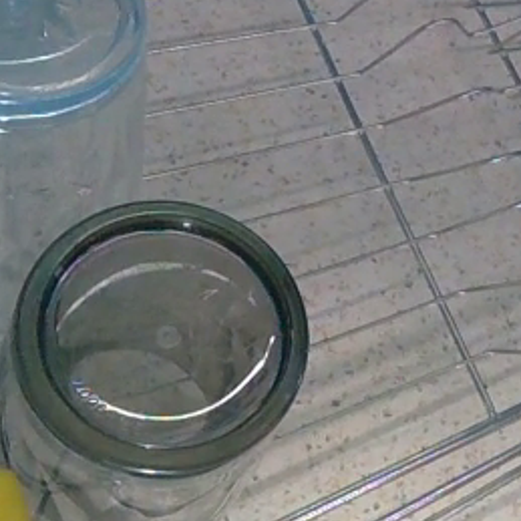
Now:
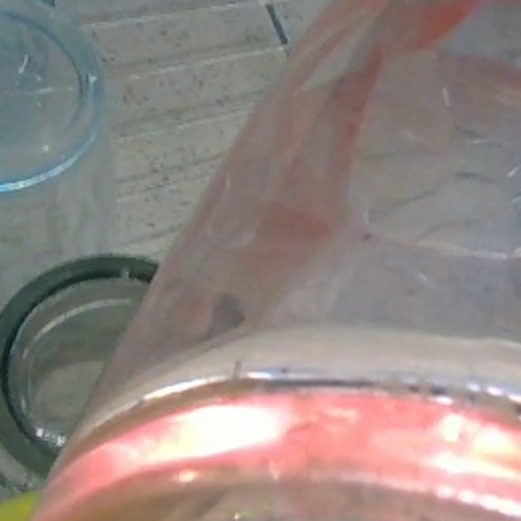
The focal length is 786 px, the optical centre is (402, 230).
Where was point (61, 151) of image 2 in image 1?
[90, 88]
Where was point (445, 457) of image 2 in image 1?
moved
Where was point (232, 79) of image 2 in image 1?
[256, 71]
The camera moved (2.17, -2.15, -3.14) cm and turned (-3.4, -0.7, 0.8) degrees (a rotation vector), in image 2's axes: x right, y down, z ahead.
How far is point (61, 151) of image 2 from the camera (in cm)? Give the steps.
Same point in image 1: (90, 88)
Lens distortion: small
Without the rotation = (90, 88) rotated by (3.4, 0.7, -0.8) degrees = (95, 44)
Parallax in y = 44 - 151 = -107 px
Pixels from centre = 44 - 230 = -186 px
Depth = (focal length * move down - pixels from centre * move ahead) / parallax = (786 * (-2.15) - (-186) * (-3.14)) / (-107) = (-1689.9 - 584.04) / (-107) = -2273.94 / (-107) = 21.3 cm
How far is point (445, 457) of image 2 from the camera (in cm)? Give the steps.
Same point in image 1: it moved, so can't triangulate
Depth by eye: about 5.7 cm
